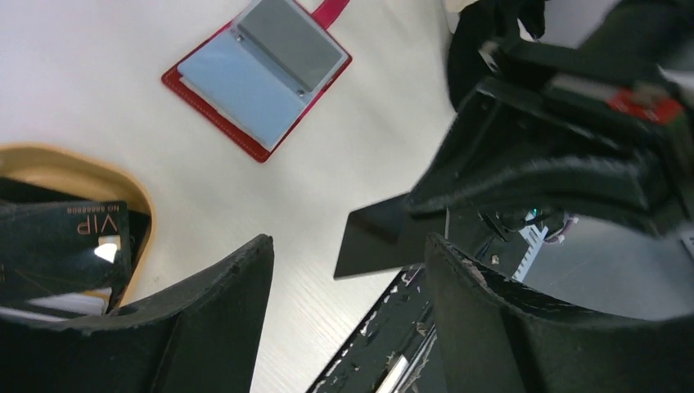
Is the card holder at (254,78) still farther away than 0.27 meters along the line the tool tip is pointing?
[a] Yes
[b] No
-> b
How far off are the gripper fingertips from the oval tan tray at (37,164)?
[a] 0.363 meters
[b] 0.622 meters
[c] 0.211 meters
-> c
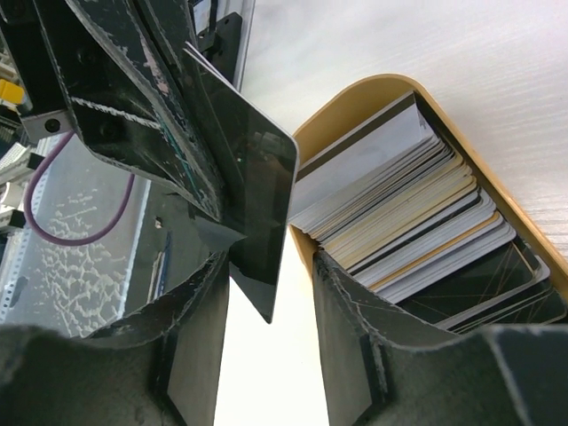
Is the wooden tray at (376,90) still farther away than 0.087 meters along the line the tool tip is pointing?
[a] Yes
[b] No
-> a
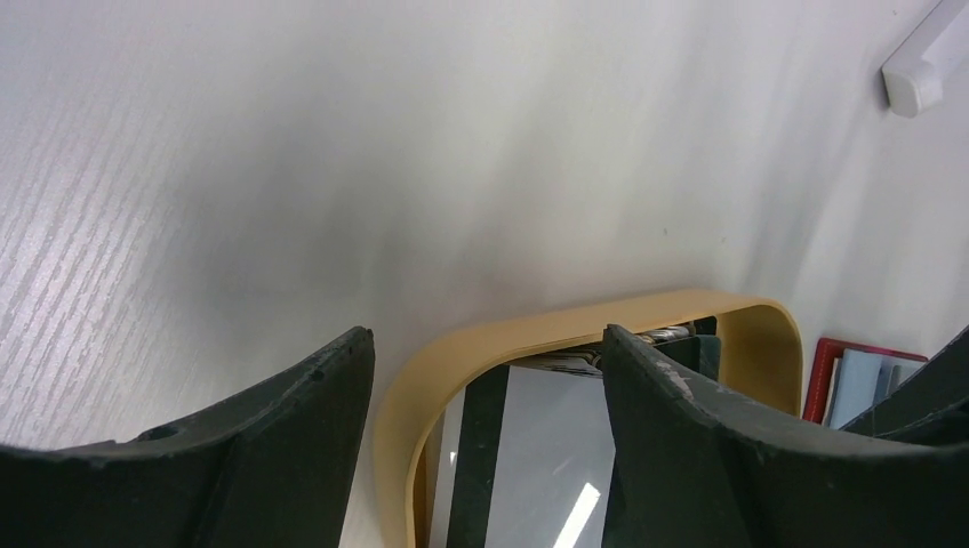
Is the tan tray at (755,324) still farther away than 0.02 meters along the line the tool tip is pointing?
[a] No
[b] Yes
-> b
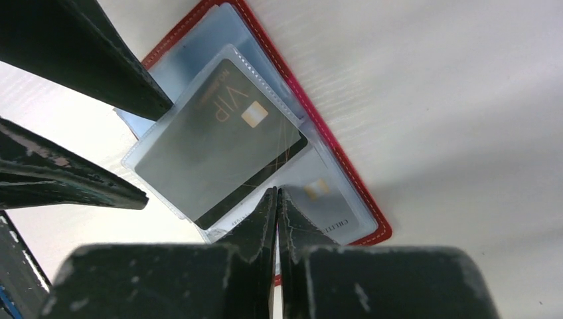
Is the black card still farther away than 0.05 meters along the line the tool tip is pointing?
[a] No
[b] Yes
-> a
